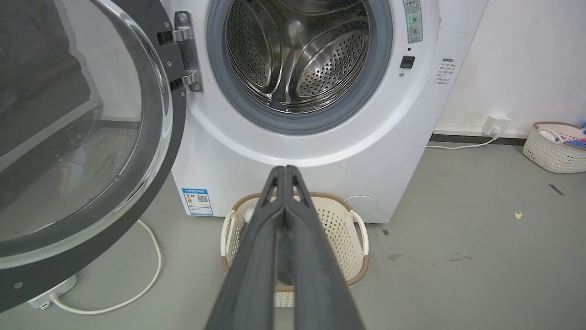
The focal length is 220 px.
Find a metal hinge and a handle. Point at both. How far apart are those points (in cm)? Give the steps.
Metal hinge: pixel (184, 38), depth ≈ 38.5 cm
Handle: pixel (353, 213), depth ≈ 52.7 cm
Gap across the image ≈ 47.7 cm
Depth gap = 52.7 − 38.5 = 14.2 cm
Straight-line distance = √(gap across the image² + depth gap²) = √(47.7² + 14.2²) = 49.8 cm
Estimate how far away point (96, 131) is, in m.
0.300
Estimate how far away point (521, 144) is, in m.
1.102
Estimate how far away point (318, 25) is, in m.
0.653
